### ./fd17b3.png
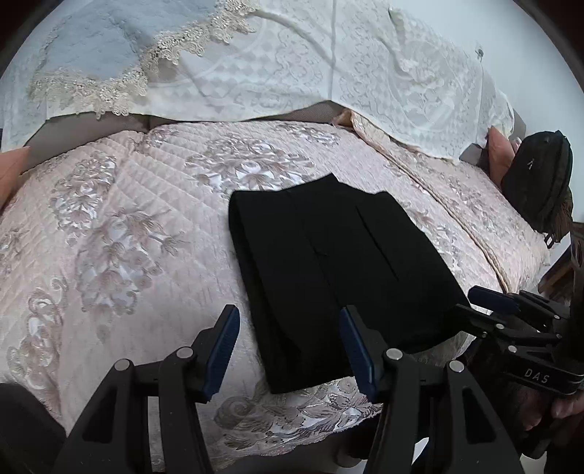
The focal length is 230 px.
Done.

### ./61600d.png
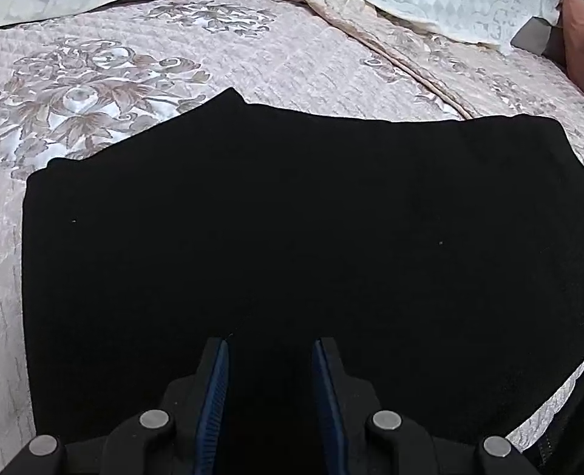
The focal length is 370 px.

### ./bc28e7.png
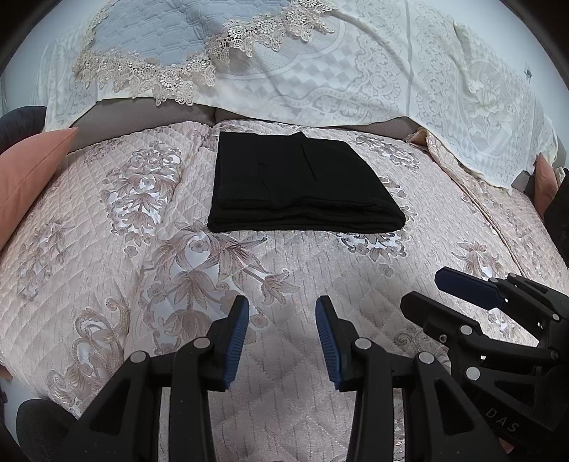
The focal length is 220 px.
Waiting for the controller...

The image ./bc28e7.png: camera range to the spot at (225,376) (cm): 6.7
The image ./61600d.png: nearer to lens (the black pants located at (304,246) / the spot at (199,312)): spot at (199,312)
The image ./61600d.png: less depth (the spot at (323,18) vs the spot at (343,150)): spot at (343,150)
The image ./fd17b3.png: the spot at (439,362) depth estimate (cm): 17.2
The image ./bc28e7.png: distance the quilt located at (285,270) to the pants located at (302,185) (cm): 9.1
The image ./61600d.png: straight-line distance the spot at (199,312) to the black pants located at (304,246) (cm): 5.6
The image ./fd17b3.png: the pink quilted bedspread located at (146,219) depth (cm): 21.9
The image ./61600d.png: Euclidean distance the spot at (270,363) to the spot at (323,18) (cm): 45.4
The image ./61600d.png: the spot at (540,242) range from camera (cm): 20.7
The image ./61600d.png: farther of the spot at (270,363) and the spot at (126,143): spot at (126,143)
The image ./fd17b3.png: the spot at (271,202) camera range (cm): 20.8
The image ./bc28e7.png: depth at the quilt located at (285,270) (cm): 19.3
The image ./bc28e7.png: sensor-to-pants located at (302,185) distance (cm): 22.1
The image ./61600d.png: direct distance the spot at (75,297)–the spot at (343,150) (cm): 16.2
